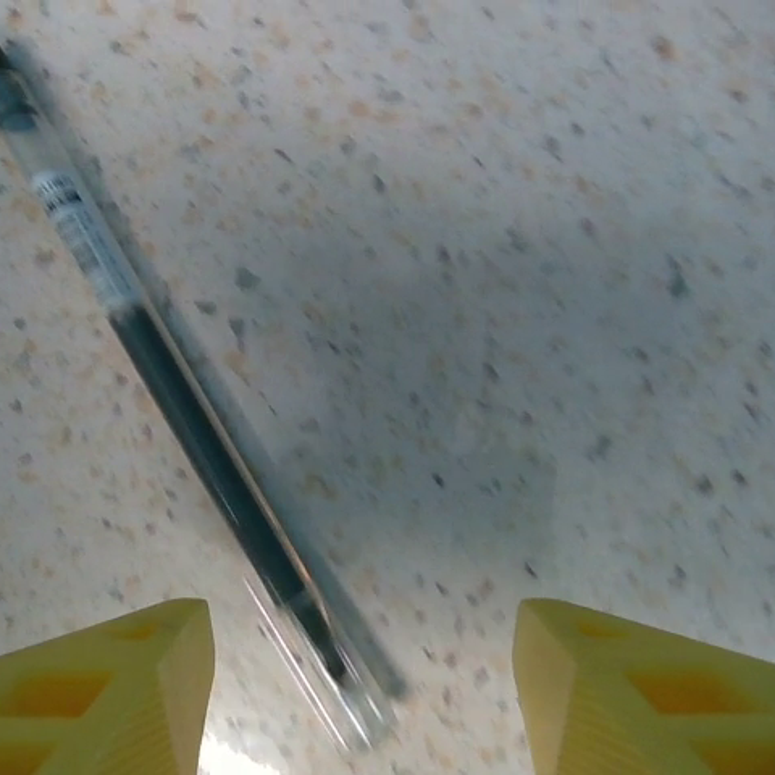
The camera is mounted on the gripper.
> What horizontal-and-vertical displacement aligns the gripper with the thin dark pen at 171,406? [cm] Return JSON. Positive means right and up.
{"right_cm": -3.4, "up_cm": 2.0}
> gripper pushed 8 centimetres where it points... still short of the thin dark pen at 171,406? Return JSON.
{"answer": false}
